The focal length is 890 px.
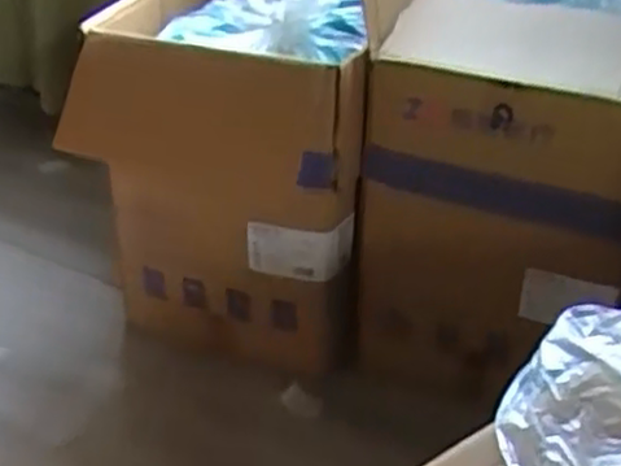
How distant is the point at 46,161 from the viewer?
2174mm

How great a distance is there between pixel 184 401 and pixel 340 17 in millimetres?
711

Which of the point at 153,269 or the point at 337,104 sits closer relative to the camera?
the point at 337,104

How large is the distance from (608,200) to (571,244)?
0.282 ft

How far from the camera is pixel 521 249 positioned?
1373 mm

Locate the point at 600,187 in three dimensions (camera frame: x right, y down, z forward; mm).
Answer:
(430, -67, 1351)

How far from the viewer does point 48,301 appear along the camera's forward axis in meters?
1.697

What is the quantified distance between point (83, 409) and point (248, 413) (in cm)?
27.3

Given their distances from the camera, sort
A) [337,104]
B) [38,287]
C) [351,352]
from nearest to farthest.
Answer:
[337,104] → [351,352] → [38,287]

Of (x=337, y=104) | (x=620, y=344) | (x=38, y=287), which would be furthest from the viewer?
(x=38, y=287)

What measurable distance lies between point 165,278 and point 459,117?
595mm

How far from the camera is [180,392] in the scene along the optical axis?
147.1 centimetres

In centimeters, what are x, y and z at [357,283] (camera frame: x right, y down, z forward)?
(7.8, 8.5, 150.2)

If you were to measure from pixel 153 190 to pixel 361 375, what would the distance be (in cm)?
46.6

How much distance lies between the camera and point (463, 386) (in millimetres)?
1417

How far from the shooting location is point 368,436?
4.759ft

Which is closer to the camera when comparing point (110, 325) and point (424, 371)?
point (424, 371)

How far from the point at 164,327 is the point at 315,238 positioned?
32.4 cm

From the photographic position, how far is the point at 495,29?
137.4 centimetres

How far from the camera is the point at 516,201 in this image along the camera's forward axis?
137.0 centimetres

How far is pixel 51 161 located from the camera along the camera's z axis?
215.5 cm

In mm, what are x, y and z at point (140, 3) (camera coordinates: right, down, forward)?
(-315, -425, 1651)
